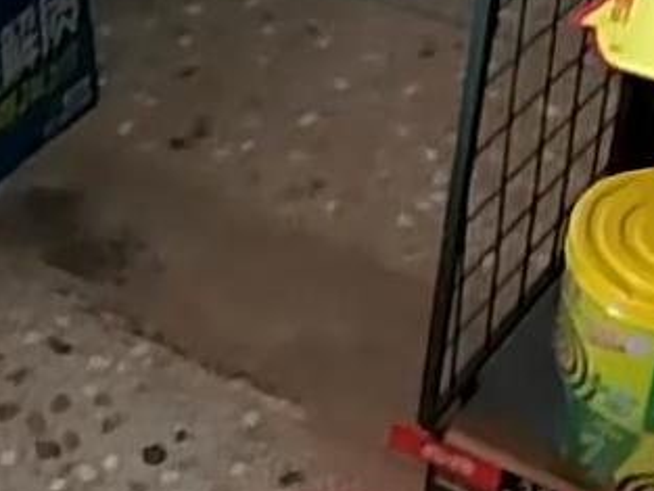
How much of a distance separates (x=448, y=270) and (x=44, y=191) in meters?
0.587

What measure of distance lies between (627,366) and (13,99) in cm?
77.4

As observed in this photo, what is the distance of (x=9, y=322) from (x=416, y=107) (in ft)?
1.647

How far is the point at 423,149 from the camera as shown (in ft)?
4.887

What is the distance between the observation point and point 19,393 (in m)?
1.237

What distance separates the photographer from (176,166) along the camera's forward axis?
144.8cm

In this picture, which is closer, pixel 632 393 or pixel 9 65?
pixel 632 393

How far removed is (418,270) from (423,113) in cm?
21.5

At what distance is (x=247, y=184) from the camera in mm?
1461

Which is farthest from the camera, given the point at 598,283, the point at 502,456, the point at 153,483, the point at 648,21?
the point at 153,483

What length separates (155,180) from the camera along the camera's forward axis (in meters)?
1.448

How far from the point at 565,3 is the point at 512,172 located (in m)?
0.130

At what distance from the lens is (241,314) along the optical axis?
133.1 cm

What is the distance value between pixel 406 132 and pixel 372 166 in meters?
0.054

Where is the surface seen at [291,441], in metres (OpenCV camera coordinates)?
(-0.030, 0.167, 1.214)

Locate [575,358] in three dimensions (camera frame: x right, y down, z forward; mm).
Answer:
(156, 71, 905)

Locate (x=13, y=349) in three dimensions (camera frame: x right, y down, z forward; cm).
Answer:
(-27.8, 9.3, 126.7)

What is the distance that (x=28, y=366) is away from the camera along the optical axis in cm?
125.5

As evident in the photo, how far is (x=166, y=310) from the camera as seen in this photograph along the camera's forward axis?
1.337 meters

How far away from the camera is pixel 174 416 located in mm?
1218

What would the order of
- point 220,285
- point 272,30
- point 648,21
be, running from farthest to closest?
point 272,30
point 220,285
point 648,21

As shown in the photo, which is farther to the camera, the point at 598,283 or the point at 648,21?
the point at 598,283

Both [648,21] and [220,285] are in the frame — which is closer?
[648,21]
